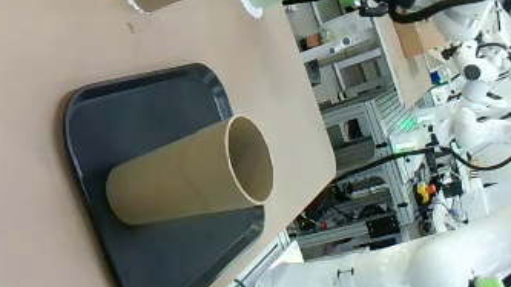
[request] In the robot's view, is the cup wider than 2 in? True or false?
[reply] true
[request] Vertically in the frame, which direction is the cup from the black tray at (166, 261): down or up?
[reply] up
